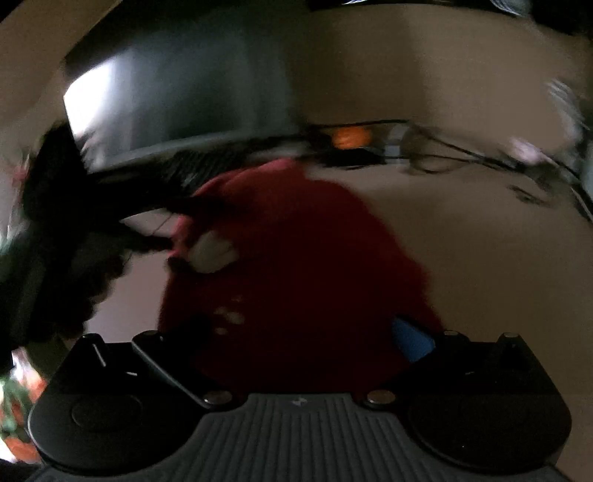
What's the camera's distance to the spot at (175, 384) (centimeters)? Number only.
6.2
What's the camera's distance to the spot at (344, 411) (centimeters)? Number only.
5.3
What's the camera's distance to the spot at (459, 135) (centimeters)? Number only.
37.2
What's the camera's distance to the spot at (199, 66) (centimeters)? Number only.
36.3
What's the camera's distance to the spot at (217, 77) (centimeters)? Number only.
37.1
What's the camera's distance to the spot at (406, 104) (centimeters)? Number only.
37.8
